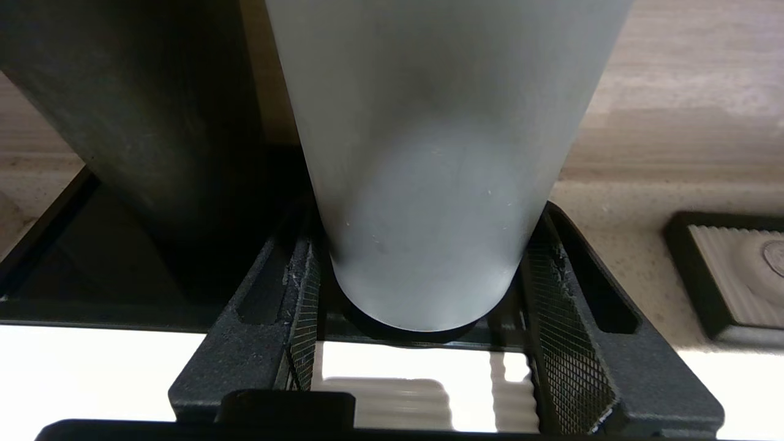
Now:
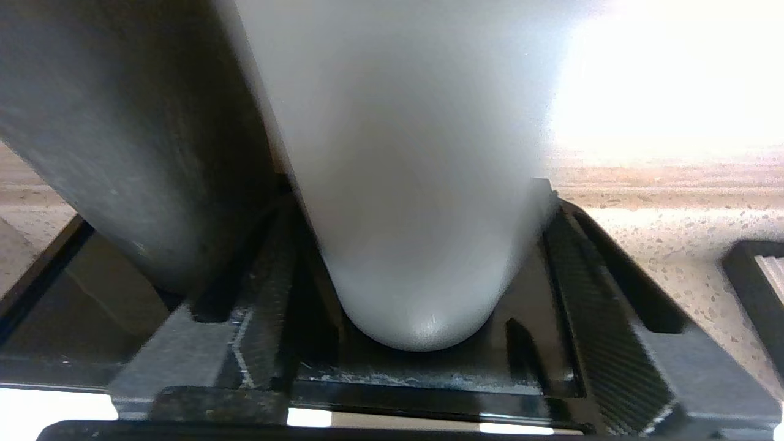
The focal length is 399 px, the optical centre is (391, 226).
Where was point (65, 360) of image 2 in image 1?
[77, 303]
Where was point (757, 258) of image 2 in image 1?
[690, 227]
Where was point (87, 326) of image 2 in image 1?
[95, 274]
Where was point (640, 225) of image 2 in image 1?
[593, 197]
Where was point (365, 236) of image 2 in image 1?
[352, 174]
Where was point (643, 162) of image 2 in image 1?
[596, 140]
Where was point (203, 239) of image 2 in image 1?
[204, 194]
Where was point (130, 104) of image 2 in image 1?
[148, 68]
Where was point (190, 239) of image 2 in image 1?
[192, 194]
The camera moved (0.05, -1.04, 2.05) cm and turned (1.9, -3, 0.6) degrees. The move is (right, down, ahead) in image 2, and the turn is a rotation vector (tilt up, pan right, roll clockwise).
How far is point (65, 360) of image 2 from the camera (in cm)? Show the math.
Match in image 1: (77, 303)
Lens distortion: small
Without the rotation = (77, 303) rotated by (-1.9, 3, -0.6) degrees = (108, 317)
Disparity in x = 108 - 65 = 43 px
Pixels from centre = 108 - 391 = -283 px
Depth = (focal length · move right - pixels from centre · move ahead) / disparity = (399 · 0.05 - (-283) · 2.05) / 43 = (19.95 - (-580.15)) / 43 = 600.1 / 43 = 14.0 cm
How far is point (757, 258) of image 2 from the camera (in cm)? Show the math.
Match in image 1: (690, 227)
Lens distortion: small
Without the rotation = (690, 227) rotated by (-1.9, 3, -0.6) degrees = (724, 237)
Disparity in x = 724 - 757 = -33 px
Pixels from centre = 724 - 391 = 333 px
Depth = (focal length · move right - pixels from centre · move ahead) / disparity = (399 · 0.05 - 333 · 2.05) / (-33) = (19.95 - 682.65) / (-33) = -662.7 / (-33) = 20.1 cm
